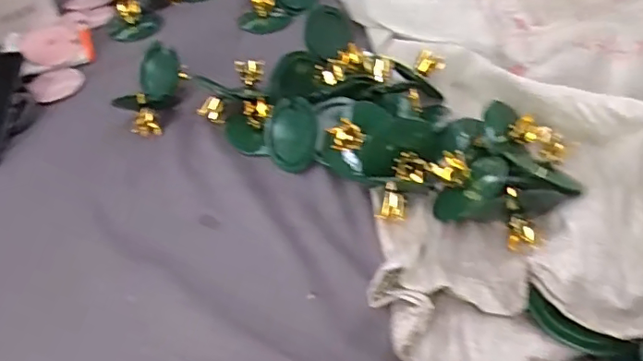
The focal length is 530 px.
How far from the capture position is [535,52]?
1.968 feet

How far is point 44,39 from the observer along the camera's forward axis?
2.314 ft

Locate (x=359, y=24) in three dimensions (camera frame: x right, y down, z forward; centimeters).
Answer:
(5.2, -21.1, 71.5)

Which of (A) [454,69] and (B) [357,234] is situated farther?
(A) [454,69]

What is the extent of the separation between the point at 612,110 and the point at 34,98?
2.109 ft

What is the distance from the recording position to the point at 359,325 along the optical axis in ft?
1.41

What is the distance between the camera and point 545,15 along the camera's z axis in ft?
2.01

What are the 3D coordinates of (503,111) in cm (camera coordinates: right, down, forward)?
(17.8, -6.8, 52.4)

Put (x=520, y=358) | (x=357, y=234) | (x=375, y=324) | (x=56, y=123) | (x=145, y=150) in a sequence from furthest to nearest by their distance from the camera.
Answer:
(x=56, y=123) → (x=145, y=150) → (x=357, y=234) → (x=375, y=324) → (x=520, y=358)

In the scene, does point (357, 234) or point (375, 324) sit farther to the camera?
point (357, 234)

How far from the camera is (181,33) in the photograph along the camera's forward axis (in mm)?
801

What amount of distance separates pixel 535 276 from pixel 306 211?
0.21m

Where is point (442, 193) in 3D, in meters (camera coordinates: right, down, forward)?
(0.116, 0.012, 0.505)

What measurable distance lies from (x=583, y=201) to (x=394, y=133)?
17.5 cm

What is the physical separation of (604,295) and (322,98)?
0.31 meters

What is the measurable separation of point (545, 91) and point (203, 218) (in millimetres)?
352

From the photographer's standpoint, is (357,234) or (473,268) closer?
(473,268)

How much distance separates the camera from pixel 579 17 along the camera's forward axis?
0.60m

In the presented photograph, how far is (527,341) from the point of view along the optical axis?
0.38m

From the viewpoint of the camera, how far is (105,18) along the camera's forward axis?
791mm

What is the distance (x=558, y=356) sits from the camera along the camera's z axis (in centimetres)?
37.3

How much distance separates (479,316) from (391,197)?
5.24 inches

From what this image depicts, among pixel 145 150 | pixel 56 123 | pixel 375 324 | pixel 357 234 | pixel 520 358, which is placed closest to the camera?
pixel 520 358
